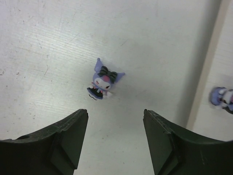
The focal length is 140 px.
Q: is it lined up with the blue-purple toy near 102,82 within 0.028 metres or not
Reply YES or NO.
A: NO
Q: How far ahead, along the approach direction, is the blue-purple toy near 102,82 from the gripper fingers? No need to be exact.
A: 3 inches more.
